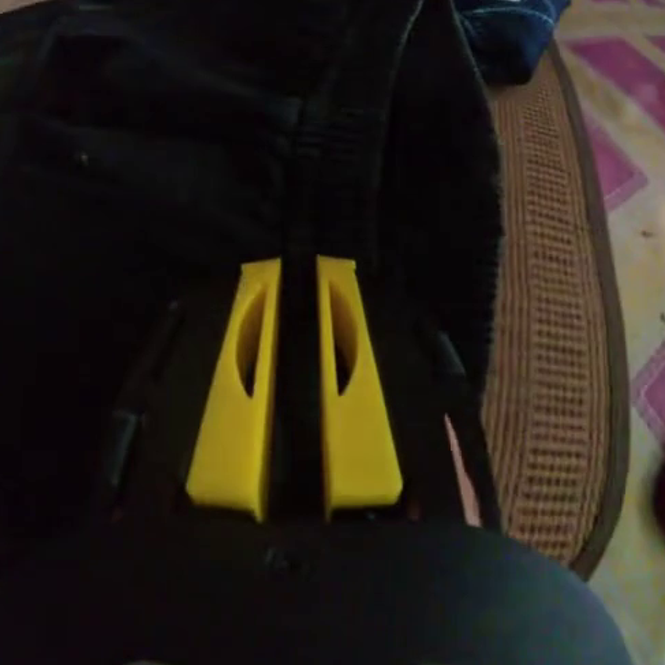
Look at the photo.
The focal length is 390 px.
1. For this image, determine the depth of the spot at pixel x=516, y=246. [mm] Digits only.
253
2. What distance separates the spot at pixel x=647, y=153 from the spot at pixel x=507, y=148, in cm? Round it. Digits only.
20
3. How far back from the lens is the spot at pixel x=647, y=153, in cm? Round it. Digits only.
31
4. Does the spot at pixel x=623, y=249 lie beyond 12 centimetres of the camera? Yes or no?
Yes
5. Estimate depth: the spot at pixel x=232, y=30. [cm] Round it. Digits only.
27
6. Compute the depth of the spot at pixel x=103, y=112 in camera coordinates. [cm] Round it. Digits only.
23
